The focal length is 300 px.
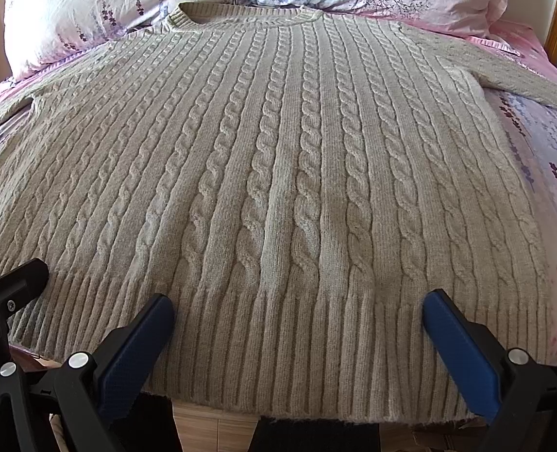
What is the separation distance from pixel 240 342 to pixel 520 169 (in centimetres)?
20.1

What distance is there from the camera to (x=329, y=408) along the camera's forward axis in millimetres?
86

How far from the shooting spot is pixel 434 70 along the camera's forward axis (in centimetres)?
22.1

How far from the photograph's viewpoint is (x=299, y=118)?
7.03 inches

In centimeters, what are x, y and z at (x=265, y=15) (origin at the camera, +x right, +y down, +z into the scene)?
(-2.4, -30.0, 35.0)

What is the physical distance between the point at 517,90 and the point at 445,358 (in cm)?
30.3

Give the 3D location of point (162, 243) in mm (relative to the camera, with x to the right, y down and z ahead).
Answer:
(-51, 8, 126)

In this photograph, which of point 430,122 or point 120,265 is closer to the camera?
point 120,265

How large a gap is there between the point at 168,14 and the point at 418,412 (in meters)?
0.505

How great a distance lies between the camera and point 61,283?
0.383ft

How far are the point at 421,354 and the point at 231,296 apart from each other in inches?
2.93

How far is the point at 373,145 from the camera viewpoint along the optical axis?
0.520ft

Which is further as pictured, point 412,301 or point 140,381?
point 412,301

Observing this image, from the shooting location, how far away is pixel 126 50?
0.309 metres

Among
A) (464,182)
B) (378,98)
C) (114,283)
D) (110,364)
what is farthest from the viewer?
(378,98)

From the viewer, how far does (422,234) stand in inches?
4.83

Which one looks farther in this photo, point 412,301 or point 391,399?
point 412,301

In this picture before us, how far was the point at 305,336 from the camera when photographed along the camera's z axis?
101 millimetres

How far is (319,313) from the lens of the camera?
105mm

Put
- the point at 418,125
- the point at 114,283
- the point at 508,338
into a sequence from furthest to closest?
the point at 418,125 > the point at 114,283 > the point at 508,338

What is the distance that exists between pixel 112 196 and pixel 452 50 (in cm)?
36.3

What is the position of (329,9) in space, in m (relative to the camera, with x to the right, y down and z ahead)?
(0.068, -0.309, 0.342)
